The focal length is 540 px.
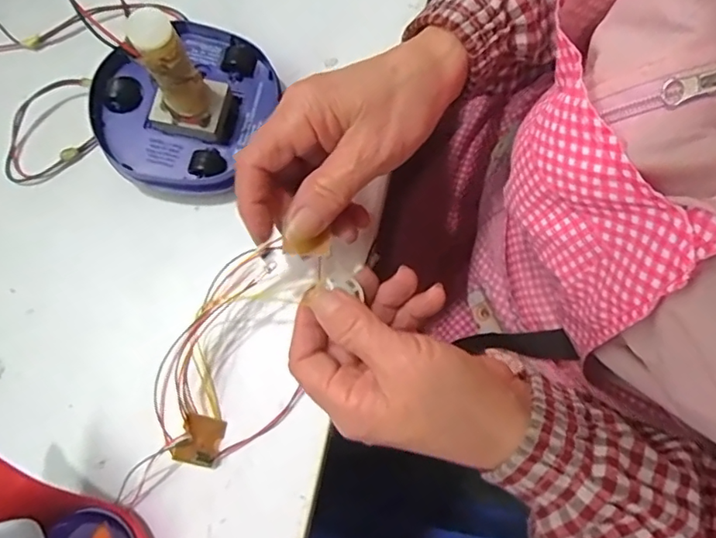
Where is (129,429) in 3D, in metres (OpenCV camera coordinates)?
(-0.131, 0.092, 0.318)

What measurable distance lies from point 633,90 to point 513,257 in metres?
0.192

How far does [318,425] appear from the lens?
0.998ft

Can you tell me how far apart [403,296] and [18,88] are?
0.293 meters

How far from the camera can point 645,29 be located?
0.690 feet

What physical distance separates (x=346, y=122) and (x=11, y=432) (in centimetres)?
25.5

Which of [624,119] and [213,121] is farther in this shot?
[213,121]

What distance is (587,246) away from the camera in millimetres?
247

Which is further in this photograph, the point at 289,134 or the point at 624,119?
the point at 289,134

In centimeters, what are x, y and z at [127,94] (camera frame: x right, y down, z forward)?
(-14.0, -10.6, 33.2)

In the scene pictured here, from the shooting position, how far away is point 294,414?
0.309 meters

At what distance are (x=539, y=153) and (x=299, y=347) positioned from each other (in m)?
0.150

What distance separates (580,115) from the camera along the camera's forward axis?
0.215 metres

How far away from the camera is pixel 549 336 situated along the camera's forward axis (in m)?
0.369

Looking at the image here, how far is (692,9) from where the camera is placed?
0.641 feet

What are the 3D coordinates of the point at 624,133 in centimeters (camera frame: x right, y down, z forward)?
(10.5, -5.3, 21.1)

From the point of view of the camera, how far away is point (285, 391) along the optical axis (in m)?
0.312

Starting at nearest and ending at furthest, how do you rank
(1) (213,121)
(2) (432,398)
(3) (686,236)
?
(3) (686,236) < (2) (432,398) < (1) (213,121)

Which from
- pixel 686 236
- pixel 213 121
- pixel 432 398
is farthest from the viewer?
pixel 213 121

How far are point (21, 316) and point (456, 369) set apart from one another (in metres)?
0.259

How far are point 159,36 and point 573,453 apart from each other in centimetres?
26.8

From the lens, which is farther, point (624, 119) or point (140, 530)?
point (140, 530)

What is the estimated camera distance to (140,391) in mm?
328
